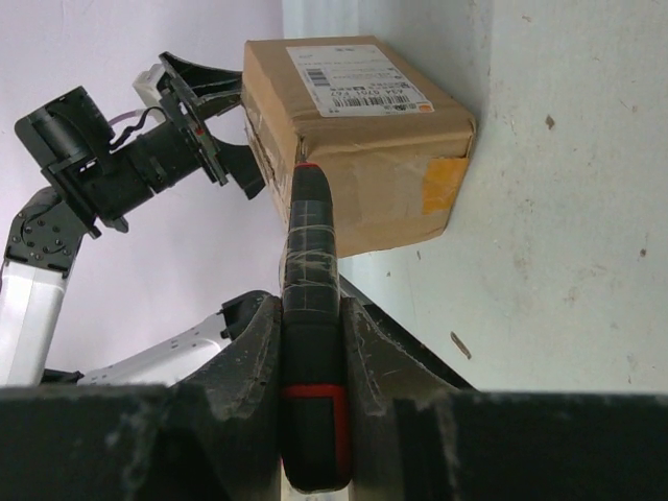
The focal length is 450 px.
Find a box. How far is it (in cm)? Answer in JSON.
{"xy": [348, 114], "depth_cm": 27.8}
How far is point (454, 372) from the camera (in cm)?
36.2
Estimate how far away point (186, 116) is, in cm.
40.9
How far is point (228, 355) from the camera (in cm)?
9.4
